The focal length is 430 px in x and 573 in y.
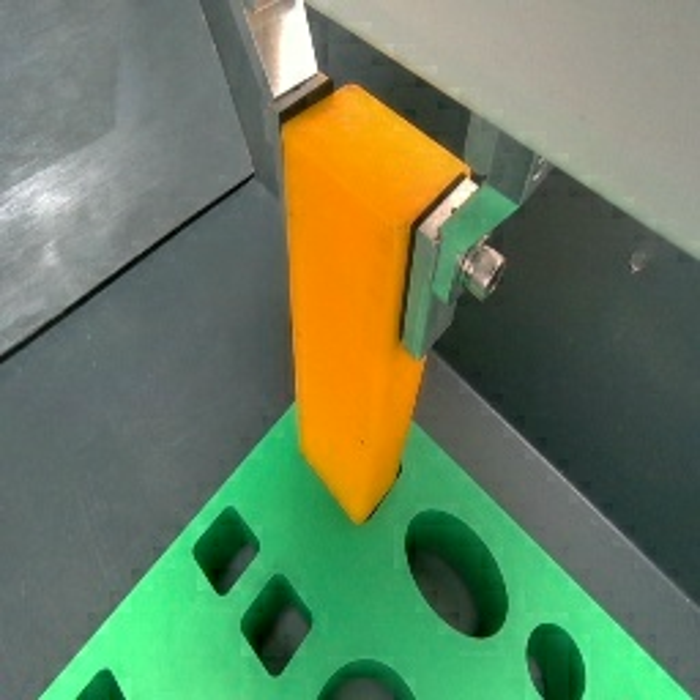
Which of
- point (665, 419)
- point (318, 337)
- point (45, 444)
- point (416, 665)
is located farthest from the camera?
point (45, 444)

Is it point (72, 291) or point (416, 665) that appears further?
point (72, 291)

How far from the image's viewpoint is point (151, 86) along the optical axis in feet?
1.272

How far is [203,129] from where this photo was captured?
0.410 m

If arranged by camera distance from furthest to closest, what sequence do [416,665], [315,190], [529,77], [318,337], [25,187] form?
[25,187]
[416,665]
[318,337]
[315,190]
[529,77]

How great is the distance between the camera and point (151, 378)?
328mm

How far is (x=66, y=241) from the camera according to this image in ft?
1.161

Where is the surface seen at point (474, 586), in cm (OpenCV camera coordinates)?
(7.7, 10.3, 24.7)

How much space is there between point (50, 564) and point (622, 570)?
1.173 ft

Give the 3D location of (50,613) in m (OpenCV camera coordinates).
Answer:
(-0.175, 0.119, 0.253)

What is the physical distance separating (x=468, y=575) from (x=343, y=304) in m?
0.170

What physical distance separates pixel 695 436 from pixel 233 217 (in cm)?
37.1

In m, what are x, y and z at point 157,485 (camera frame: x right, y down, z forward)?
(-0.126, 0.069, 0.289)

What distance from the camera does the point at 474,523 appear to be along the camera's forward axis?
22.7 centimetres

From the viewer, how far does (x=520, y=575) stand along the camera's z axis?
0.215 m

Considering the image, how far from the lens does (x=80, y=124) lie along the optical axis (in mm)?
360

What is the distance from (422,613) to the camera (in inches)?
8.13

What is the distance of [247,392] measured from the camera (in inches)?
12.70

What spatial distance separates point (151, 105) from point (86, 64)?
54 mm

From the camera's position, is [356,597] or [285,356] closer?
[356,597]

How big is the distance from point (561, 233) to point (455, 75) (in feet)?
0.669

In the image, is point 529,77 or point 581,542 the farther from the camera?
point 581,542

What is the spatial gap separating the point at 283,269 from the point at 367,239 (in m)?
0.270
